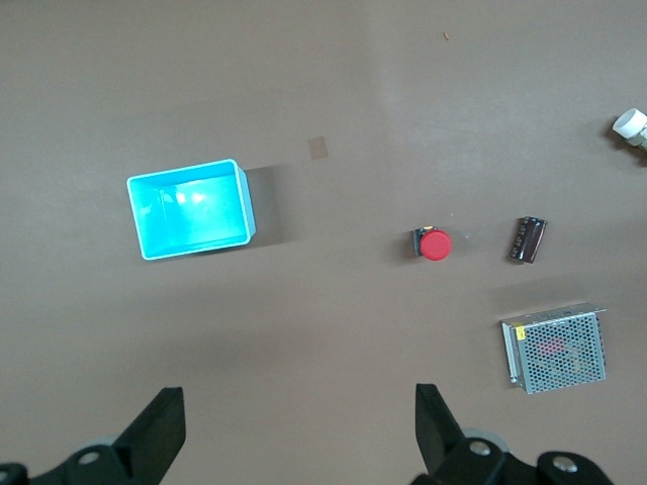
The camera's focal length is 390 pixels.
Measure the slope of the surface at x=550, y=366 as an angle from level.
Approx. 1°
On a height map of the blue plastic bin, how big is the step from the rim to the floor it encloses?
Approx. 67 mm
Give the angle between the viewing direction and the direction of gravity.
Approx. 6°
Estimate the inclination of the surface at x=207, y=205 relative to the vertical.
Approx. 89°
